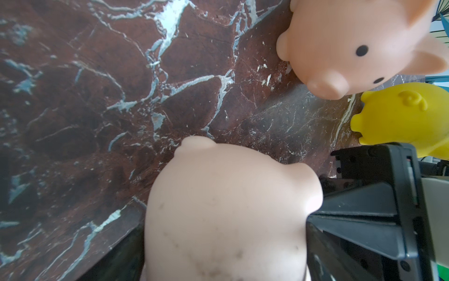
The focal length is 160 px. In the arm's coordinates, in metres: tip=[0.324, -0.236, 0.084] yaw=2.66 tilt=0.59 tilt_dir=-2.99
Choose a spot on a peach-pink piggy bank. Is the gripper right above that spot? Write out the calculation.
Peach-pink piggy bank: pixel (352, 43)
Where the gripper would land: (224, 229)
Offset right in the image ≈ 0.100 m
Offset up in the image ≈ 0.112 m
Image right, in the arm's axes = (cos(yaw), sin(yaw)) = (cos(2.66), sin(2.66)) = (-0.886, 0.463)
Image up, in the arm's axes = (-sin(yaw), cos(yaw)) = (-0.463, -0.886)
Move = offset right × image right + offset up × image up = 0.100 × (-0.886, 0.463) + 0.112 × (-0.463, -0.886) = (-0.140, -0.053) m
Goal = tip + move = (0.324, -0.236) + (-0.140, -0.053) = (0.184, -0.289) m
Distance to move = √((-0.140)² + (-0.053)²) = 0.150 m
Lined up (within 0.02 m)? 0.150 ≥ 0.02, so no
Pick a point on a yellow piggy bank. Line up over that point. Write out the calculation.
Yellow piggy bank: pixel (408, 116)
Where the gripper would land: (224, 229)
Offset right in the image ≈ 0.283 m
Offset up in the image ≈ 0.062 m
Image right, in the arm's axes = (cos(yaw), sin(yaw)) = (cos(2.66), sin(2.66)) = (-0.886, 0.463)
Image up, in the arm's axes = (-sin(yaw), cos(yaw)) = (-0.463, -0.886)
Move = offset right × image right + offset up × image up = 0.283 × (-0.886, 0.463) + 0.062 × (-0.463, -0.886) = (-0.279, 0.076) m
Goal = tip + move = (0.324, -0.236) + (-0.279, 0.076) = (0.045, -0.160) m
Distance to move = √((-0.279)² + 0.076²) = 0.289 m
Lined up already (within 0.02 m)? 0.289 ≥ 0.02, so no
